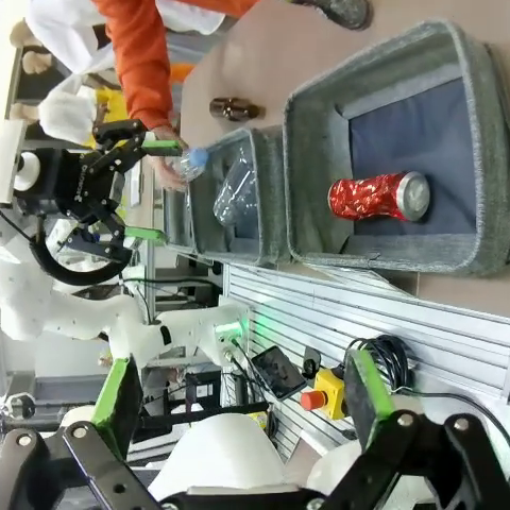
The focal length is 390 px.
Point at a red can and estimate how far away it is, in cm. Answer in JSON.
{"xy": [379, 198], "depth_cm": 39.6}
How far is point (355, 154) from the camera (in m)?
0.48
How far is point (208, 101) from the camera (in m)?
1.01
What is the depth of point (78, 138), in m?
2.29
